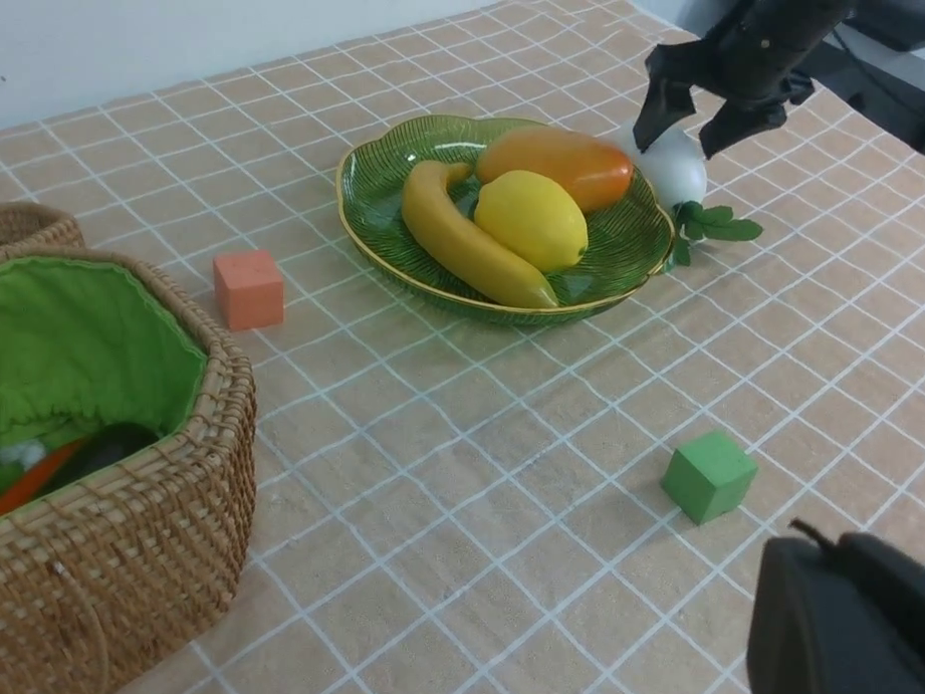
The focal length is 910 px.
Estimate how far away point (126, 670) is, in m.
0.407
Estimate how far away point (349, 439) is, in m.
0.552
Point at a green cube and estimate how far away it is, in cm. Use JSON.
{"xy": [711, 470], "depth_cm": 53.2}
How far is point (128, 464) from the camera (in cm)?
34.7
